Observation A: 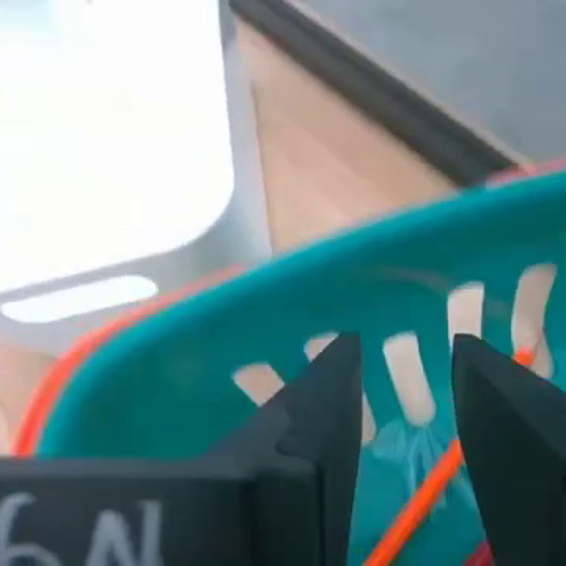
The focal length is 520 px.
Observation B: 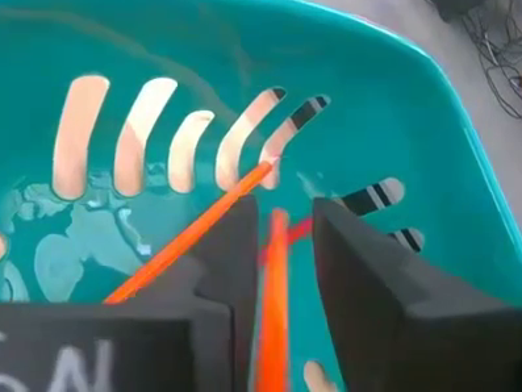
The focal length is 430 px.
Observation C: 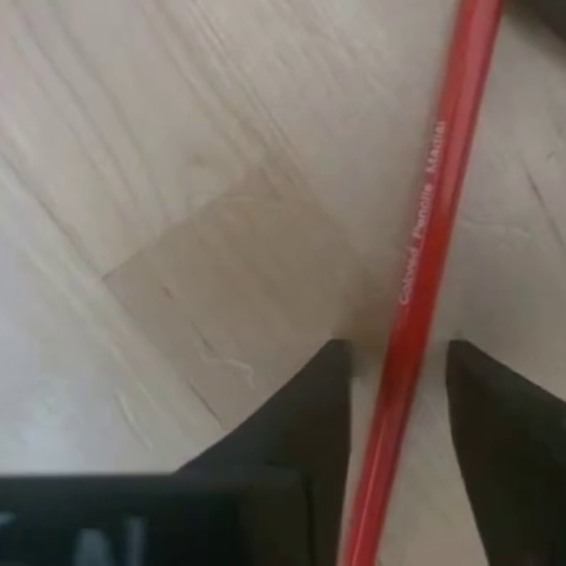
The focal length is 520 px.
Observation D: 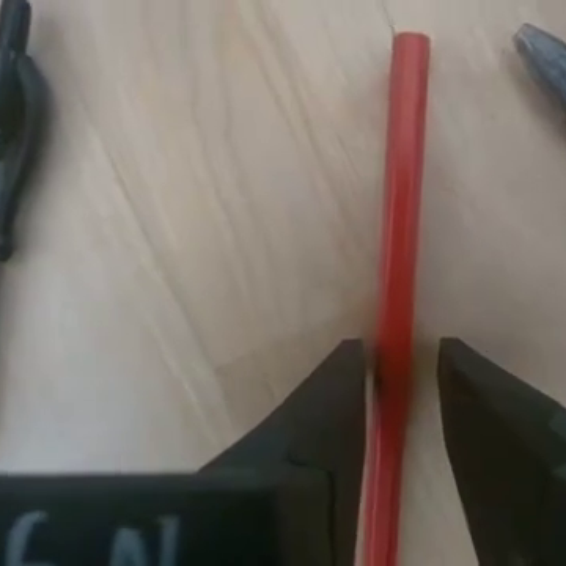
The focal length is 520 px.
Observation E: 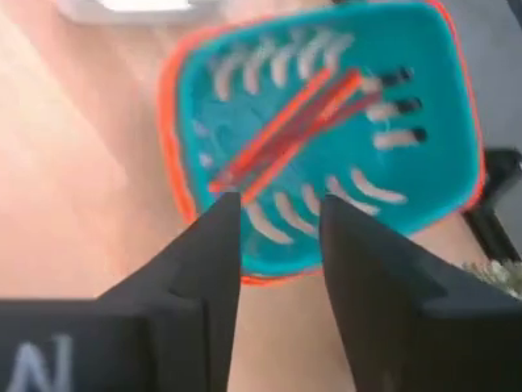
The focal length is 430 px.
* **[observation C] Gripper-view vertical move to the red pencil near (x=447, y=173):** up
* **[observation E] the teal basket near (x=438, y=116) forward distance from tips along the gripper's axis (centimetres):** 24.5
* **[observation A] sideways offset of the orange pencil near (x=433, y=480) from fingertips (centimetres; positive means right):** +1.8
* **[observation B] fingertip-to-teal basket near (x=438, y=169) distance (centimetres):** 12.9
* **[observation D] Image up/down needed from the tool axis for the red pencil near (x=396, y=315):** up
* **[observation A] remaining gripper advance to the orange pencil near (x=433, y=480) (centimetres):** 6.4
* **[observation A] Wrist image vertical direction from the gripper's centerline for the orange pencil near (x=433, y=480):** down
